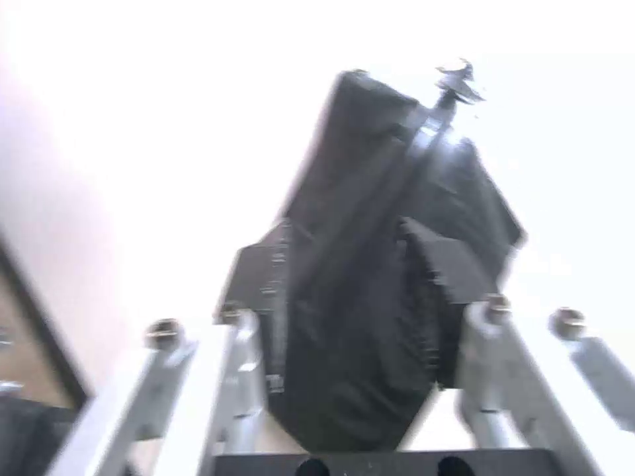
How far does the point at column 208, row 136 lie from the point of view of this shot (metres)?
0.390 metres
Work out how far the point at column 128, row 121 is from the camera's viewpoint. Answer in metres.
0.440 metres
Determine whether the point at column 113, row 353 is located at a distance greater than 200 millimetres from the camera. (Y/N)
Y
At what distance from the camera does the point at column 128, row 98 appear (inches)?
17.3 inches
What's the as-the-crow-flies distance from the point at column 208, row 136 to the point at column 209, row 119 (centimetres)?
1.5 centimetres
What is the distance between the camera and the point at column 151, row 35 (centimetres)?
41.5 centimetres
